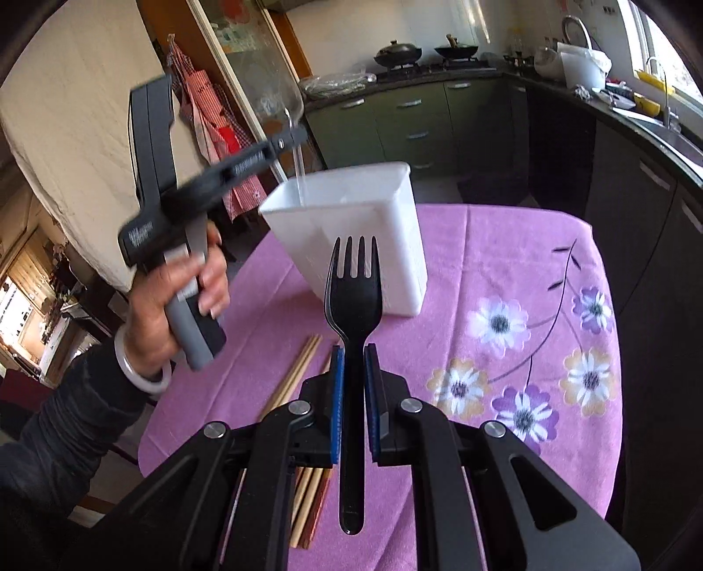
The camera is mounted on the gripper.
Input: Determine whether point (437, 77) is positioned at a distance of less than 49 cm from the camera.
Output: no
Input: Please tell me whether point (443, 495) or point (453, 247) is farther from the camera.
Output: point (453, 247)
Input: how far away is point (538, 178) from point (443, 495)
Output: 160.8 cm
Input: Range to point (391, 212)?
Output: 19.2 cm
